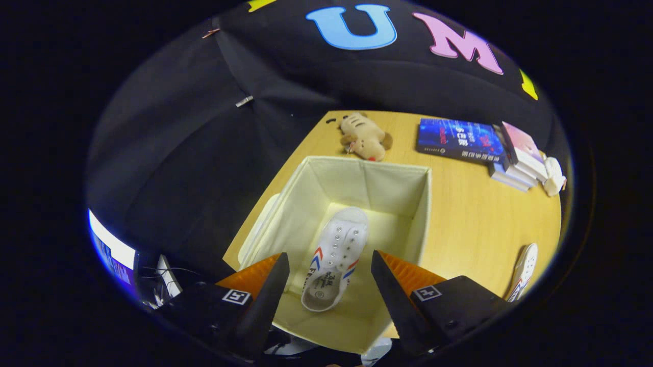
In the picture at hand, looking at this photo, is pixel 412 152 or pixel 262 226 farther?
pixel 412 152

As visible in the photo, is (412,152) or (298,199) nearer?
(298,199)

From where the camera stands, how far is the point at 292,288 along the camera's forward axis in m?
0.267

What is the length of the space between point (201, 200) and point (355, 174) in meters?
0.733

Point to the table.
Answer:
(474, 219)

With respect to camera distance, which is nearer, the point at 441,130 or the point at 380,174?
the point at 380,174

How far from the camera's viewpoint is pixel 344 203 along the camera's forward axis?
0.366 m

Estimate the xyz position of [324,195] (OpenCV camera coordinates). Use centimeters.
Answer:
(-1.4, 1.4, 35.0)

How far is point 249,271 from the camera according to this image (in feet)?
0.334

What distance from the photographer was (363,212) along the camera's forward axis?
1.135 ft

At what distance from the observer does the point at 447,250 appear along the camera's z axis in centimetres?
25.0

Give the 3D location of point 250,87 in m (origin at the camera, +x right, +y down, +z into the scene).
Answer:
(-0.426, -0.619, 0.646)

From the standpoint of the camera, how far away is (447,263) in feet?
0.761

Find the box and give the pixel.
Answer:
[423,214]

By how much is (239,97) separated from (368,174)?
836 mm

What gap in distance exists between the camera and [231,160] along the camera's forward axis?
2.357 feet

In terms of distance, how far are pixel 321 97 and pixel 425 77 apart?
0.516 meters

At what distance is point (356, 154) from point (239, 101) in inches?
27.35

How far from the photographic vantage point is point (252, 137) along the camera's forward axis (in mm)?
799
